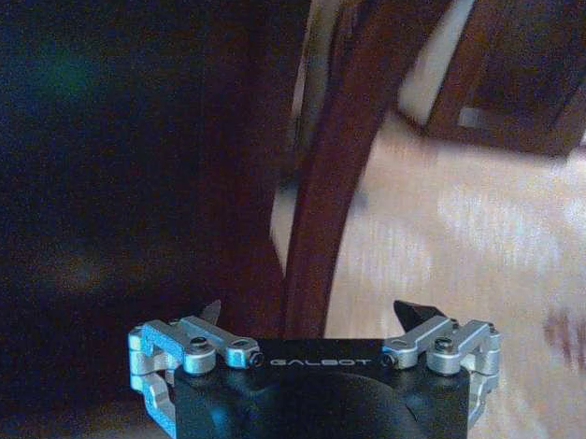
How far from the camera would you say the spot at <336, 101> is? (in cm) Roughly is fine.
Somewhere near 39 cm.
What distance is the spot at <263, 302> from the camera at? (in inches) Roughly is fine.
About 31 in.
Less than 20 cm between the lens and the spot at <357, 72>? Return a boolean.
false
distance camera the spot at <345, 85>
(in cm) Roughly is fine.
38 cm from the camera.
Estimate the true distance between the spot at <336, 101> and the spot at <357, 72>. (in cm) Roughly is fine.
That's roughly 3 cm.
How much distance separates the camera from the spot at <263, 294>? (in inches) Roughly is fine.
Estimated at 31 in.
